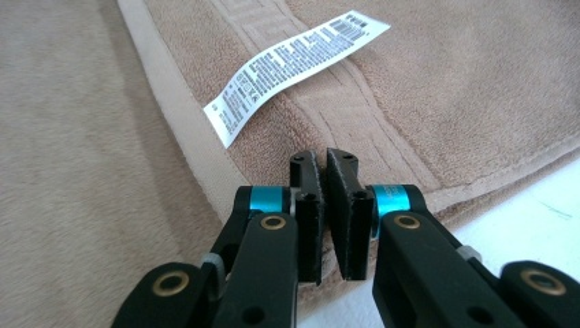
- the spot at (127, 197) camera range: 6.2 in.
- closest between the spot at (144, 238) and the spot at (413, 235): The spot at (413, 235).
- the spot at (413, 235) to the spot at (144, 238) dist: 5.1 in.
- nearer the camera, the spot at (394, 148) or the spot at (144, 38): The spot at (394, 148).
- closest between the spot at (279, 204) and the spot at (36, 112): The spot at (279, 204).
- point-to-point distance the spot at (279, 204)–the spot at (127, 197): 4.4 in.
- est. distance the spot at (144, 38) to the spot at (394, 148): 7.1 in.
